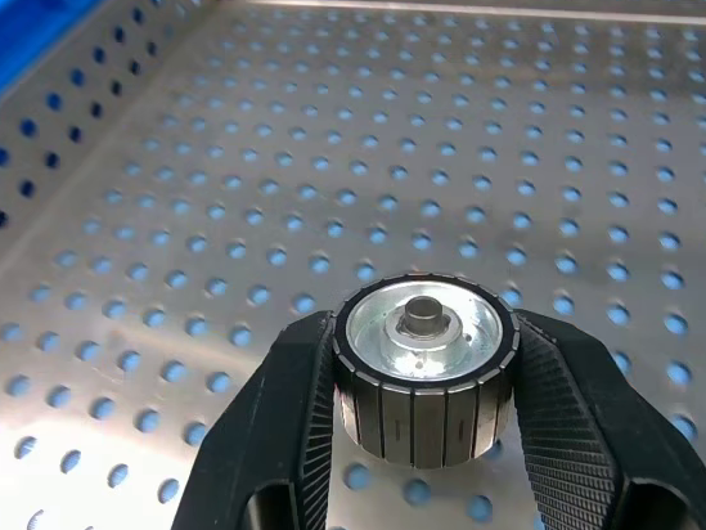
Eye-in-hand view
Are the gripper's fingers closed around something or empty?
closed around a round part
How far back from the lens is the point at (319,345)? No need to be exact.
8 cm
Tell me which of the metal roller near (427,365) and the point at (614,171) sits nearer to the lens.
the metal roller near (427,365)
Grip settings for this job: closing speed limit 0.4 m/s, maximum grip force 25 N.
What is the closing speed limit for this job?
0.4 m/s
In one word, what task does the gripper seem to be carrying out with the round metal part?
grasping
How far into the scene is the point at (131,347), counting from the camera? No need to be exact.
17 cm
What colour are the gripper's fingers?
black
